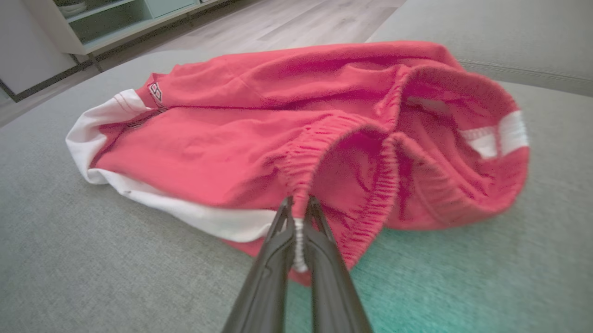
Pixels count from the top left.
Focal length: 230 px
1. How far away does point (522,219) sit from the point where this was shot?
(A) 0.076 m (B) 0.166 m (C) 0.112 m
(C) 0.112 m
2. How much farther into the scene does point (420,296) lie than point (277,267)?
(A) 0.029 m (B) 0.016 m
(A) 0.029 m
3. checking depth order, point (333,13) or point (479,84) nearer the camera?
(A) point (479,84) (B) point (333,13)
(A) point (479,84)
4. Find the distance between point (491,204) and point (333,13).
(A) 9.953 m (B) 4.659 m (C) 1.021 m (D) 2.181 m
(D) 2.181 m
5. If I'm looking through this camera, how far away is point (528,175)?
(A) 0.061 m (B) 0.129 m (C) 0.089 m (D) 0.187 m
(B) 0.129 m
